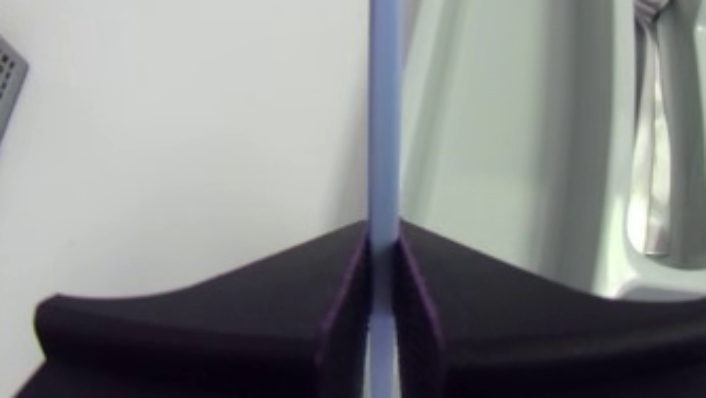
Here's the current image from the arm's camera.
Question: How far away from the viewer does the spot at pixel (451,134) sit in millimeters?
Answer: approx. 218 millimeters

Question: Compute the depth of the spot at pixel (531,187) in camera coordinates. (in millimeters)
Answer: approx. 209 millimeters

Question: Range to the spot at pixel (66,79) in millimeters?
Answer: approx. 252 millimeters

Question: How far does the spot at pixel (13,109) lie from the point of view of this shot in millimeters?
Answer: approx. 251 millimeters

Question: Between the spot at pixel (286,360) and the spot at pixel (113,111), how far is it in millimeters?
Answer: approx. 240 millimeters

Question: What's the depth of the spot at pixel (286,360) in this frame in millimeters?
Answer: approx. 48 millimeters

Question: How far is the spot at pixel (218,212) from me, looking through this camera in millimeters?
Answer: approx. 222 millimeters

Question: From where this photo was taken, how far away is the spot at pixel (113,111) in millimeters?
Answer: approx. 243 millimeters

